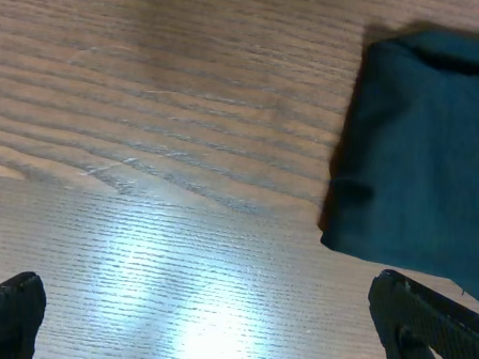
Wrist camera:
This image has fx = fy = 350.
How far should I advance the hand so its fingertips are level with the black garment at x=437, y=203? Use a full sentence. The gripper's remaining advance to be level with the black garment at x=437, y=203 is 13.0 cm.
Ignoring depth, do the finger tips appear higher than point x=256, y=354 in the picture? Yes.
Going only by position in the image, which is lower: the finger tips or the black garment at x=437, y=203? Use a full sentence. In the image, the finger tips appear lower than the black garment at x=437, y=203.
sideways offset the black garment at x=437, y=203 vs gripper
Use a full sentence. Compared with the fingertips, the black garment at x=437, y=203 sits off to the side by 15.7 cm right.
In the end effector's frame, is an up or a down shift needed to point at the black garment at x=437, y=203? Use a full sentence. For pointing at the black garment at x=437, y=203, the required vertical shift in the end effector's frame is down.
